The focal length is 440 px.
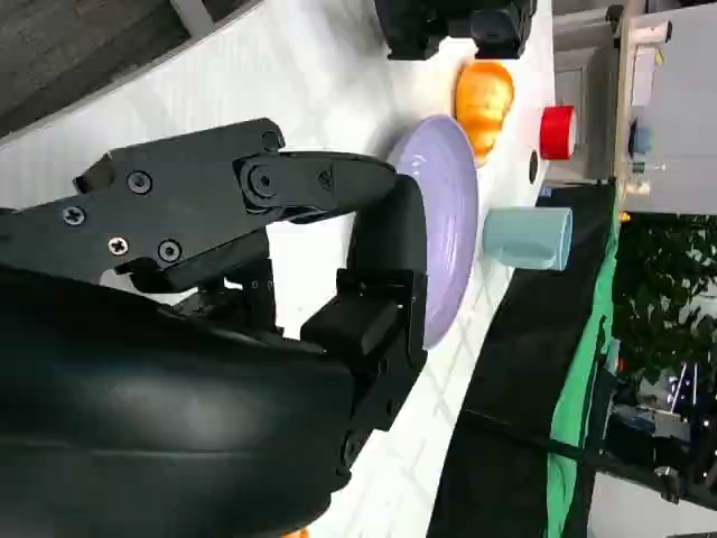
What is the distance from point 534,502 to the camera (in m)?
0.767

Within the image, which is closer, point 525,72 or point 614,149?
point 525,72

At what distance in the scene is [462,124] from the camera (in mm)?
428

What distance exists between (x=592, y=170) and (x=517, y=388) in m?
1.603

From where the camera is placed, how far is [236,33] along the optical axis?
0.205m

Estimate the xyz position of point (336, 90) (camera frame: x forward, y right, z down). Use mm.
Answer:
(273, -14, -114)

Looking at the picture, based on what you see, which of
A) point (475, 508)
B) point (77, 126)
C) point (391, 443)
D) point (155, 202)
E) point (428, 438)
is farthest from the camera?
point (475, 508)

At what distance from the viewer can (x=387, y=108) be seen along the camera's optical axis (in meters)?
0.326

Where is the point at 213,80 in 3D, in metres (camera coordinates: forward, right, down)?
(0.197, -0.065, -0.087)

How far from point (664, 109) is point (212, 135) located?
2.591m

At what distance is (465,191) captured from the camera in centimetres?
43.3

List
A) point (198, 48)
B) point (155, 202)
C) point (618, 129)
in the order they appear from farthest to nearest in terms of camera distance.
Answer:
point (618, 129) → point (198, 48) → point (155, 202)

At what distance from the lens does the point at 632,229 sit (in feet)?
13.073

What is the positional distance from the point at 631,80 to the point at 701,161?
82.3 cm

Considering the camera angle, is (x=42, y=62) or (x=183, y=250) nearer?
(x=183, y=250)

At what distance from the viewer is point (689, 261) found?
12.846 feet

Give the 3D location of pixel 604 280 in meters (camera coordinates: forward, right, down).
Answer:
(1.055, 0.594, 0.019)

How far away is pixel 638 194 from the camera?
2.226 m

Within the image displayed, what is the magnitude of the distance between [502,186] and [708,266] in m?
4.431

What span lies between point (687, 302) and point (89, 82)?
4.750 m

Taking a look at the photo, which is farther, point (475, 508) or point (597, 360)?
point (597, 360)

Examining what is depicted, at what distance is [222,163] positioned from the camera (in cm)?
8.0

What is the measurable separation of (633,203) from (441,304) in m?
2.583
